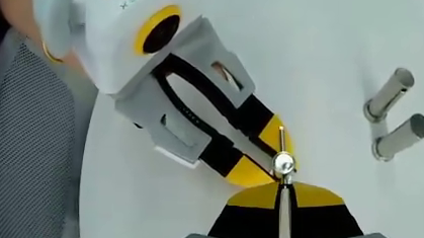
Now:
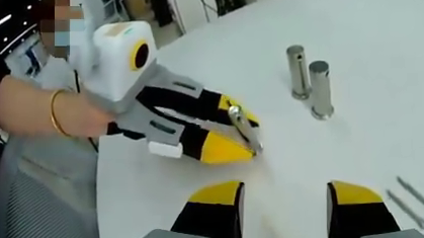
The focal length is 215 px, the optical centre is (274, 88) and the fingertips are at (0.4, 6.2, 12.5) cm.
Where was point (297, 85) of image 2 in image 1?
[377, 104]
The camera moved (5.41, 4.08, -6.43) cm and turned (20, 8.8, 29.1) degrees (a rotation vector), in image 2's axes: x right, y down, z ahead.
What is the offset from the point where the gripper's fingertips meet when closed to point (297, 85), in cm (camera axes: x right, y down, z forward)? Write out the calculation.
Match in image 1: (377, 104)
Lens distortion: too large to triangulate
Depth by eye ≈ 25.1 cm
Right of the camera = (x - centre x) · depth / focal length = (297 - 274) · 25.1 / 215 = 2.7 cm
Down from the camera = (y - centre y) · depth / focal length = (85 - 88) · 25.1 / 215 = -0.4 cm
From the fingertips = (right, down, depth) - fingertips = (2.7, -0.4, 25.1) - (0.4, 6.2, 12.5) = (2.3, -6.6, 12.6) cm
Would closing now pinch that exact spot? no
